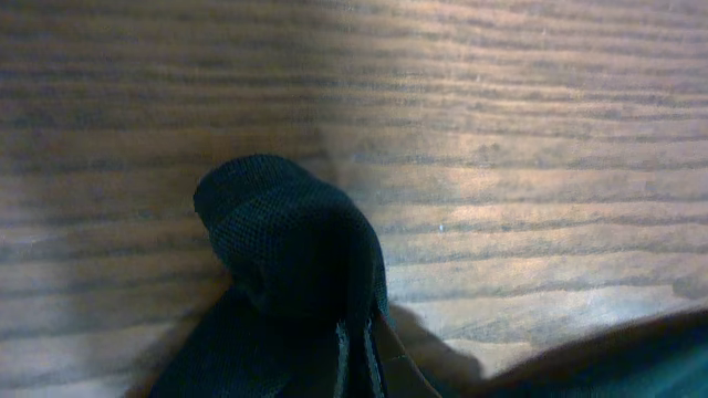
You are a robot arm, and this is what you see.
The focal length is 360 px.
Okay, pixel x=518, y=161 versus pixel x=186, y=101: which one's closer to the camera?
=> pixel x=186, y=101
What's the front-to-back distance from the black fabric seen at x=299, y=243 to pixel x=602, y=28, relative to the camera?
=> 1.5 inches
